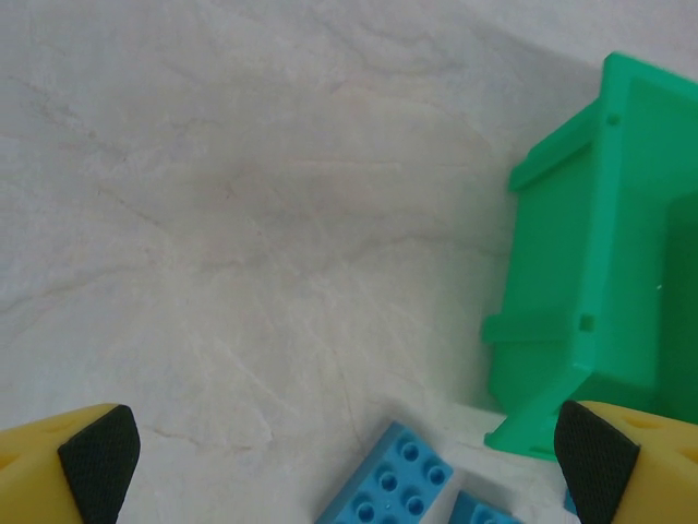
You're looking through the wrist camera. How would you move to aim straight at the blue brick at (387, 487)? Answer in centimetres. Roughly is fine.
Right: 2 centimetres; down: 10 centimetres
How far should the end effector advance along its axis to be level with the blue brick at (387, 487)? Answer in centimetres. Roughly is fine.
About 6 centimetres
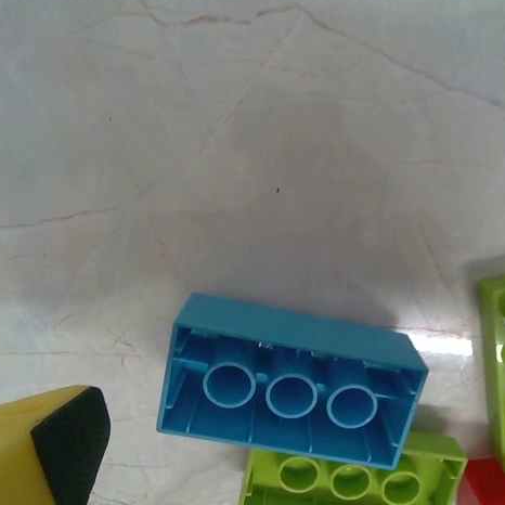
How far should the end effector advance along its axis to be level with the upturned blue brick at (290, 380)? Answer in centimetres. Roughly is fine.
About 2 centimetres
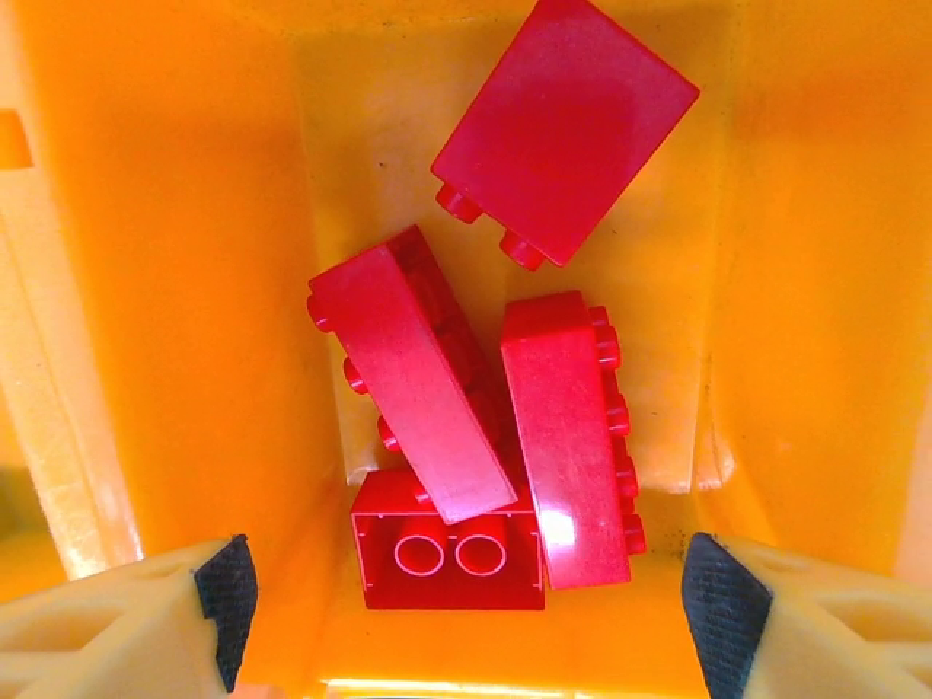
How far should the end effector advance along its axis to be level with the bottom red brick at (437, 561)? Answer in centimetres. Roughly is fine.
About 4 centimetres
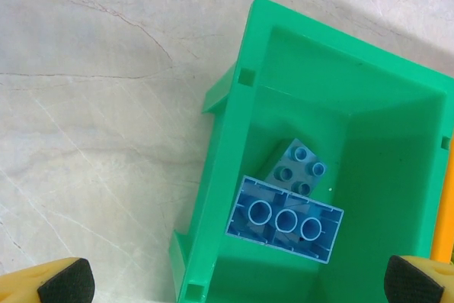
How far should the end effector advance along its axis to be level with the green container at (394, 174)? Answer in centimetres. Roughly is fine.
About 8 centimetres
